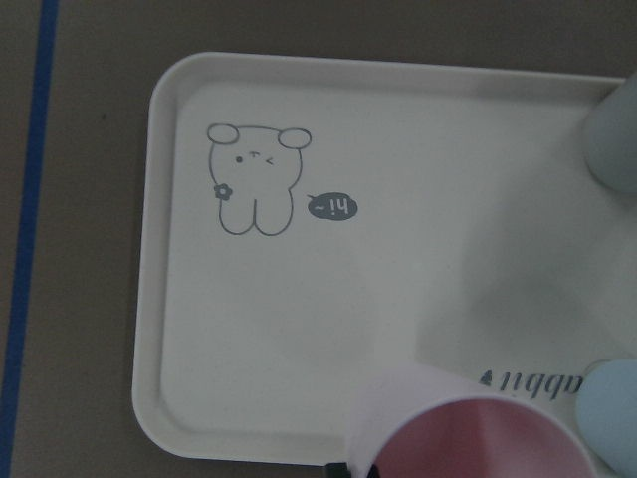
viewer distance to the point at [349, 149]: 27.1 cm
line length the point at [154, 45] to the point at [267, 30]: 6.7 cm
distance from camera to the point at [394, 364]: 26.6 cm
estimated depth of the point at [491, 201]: 27.0 cm
